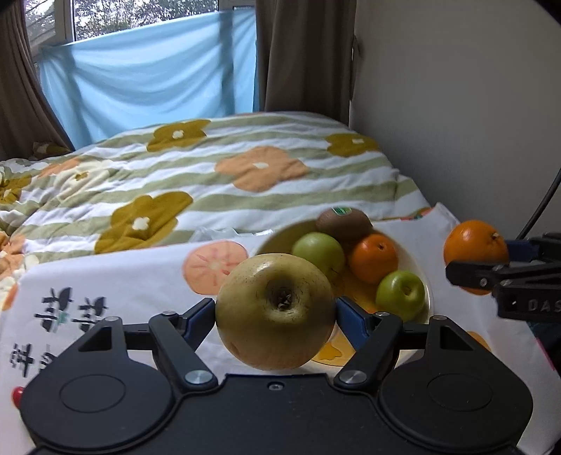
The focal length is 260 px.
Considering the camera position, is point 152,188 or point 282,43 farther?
point 282,43

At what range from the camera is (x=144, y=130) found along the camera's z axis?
1033 mm

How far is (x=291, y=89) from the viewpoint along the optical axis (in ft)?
4.002

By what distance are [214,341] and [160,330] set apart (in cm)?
16.5

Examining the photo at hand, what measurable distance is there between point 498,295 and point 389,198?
2.122ft

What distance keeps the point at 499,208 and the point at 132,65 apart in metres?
1.750

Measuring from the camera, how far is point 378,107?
105.4 cm

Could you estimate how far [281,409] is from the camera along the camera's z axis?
5.2cm

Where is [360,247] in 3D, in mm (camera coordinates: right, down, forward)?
(90, 5, 270)

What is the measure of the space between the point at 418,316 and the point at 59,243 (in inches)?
34.33

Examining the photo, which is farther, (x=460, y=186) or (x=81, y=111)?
(x=81, y=111)

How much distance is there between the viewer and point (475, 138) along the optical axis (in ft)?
1.958

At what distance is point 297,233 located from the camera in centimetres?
30.9

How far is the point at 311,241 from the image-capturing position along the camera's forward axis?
0.266 meters

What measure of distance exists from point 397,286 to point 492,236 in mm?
104

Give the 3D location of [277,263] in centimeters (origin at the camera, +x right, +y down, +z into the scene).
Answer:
(0.1, 1.0, 12.8)

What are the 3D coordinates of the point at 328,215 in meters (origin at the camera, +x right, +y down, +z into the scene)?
(0.058, -0.029, 0.283)

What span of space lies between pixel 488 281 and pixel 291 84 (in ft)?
4.537

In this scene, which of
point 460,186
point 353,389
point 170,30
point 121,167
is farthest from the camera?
point 170,30

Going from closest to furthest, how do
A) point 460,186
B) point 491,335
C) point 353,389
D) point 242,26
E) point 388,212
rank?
point 353,389 < point 491,335 < point 388,212 < point 460,186 < point 242,26

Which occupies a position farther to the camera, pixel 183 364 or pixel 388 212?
pixel 388 212

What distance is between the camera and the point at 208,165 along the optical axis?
813mm

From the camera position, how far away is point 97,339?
77mm
